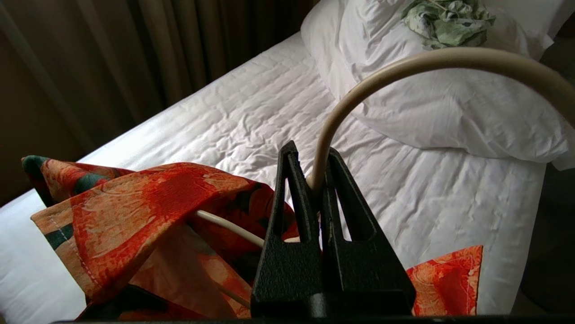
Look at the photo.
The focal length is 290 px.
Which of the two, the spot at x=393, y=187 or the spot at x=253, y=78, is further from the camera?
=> The spot at x=253, y=78
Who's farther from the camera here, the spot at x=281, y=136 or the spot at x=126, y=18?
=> The spot at x=126, y=18
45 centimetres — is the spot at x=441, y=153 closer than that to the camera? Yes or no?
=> No
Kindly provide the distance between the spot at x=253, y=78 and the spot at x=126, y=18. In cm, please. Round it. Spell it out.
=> One hundred four centimetres
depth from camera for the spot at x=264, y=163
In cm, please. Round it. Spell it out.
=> Ninety-four centimetres
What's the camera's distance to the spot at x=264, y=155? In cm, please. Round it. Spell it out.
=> Ninety-six centimetres
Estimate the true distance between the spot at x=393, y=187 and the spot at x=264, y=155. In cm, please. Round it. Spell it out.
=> Forty-two centimetres
